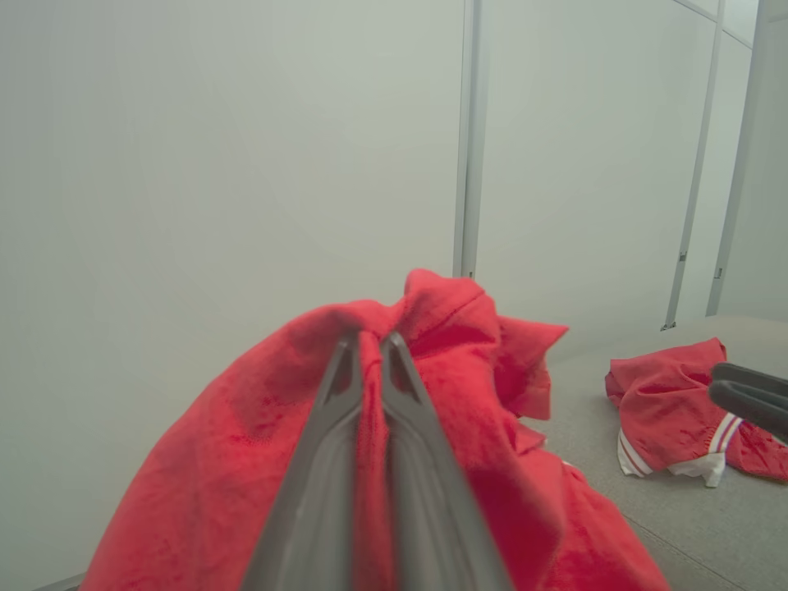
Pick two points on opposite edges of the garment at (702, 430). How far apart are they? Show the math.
Actual span ≈ 16.1 cm
Edge pixels: (687, 345), (713, 487)
Apparent span = sqrt((713 - 687)^2 + (487 - 345)^2) = 144 px
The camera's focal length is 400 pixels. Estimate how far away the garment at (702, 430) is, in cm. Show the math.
Distance from the camera = focal length * actual span / apparent span = 400 * 16.1 / 144 = 44.7 cm
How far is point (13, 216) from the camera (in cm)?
49.8
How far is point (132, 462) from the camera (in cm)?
65.0
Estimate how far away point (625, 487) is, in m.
0.456
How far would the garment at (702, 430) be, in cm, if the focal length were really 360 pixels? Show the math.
Distance from the camera = focal length * actual span / apparent span = 360 * 16.1 / 144 = 40.3 cm
